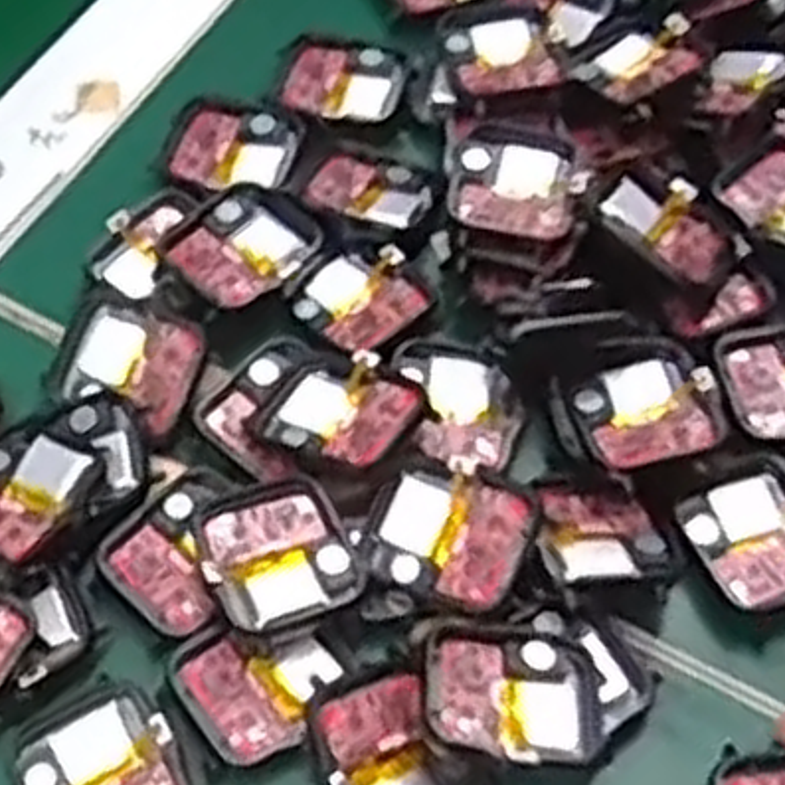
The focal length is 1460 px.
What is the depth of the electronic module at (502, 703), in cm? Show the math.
Endpoints: (423, 697), (598, 698)
True span ≈ 4.2 cm
Span in pixels = √((598 - 423)² + (698 - 697)²) = 175 px
Depth = focal length × true span / span in pixels = 1460 × 4.2 / 175 = 35.0 cm
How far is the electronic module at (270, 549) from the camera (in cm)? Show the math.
Endpoints: (244, 489), (308, 623)
True span ≈ 3.8 cm
Span in pixels = √((308 - 244)² + (623 - 489)²) = 148 px
Depth = focal length × true span / span in pixels = 1460 × 3.8 / 148 = 37.5 cm
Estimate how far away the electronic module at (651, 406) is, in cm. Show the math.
Endpoints: (550, 412), (726, 412)
True span ≈ 4.8 cm
Span in pixels = 726 - 550 = 176 px
Depth = focal length × true span / span in pixels = 1460 × 4.8 / 176 = 39.8 cm
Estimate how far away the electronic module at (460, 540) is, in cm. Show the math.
Endpoints: (372, 512), (523, 565)
True span ≈ 4.1 cm
Span in pixels = √((523 - 372)² + (565 - 512)²) = 160 px
Depth = focal length × true span / span in pixels = 1460 × 4.1 / 160 = 37.4 cm
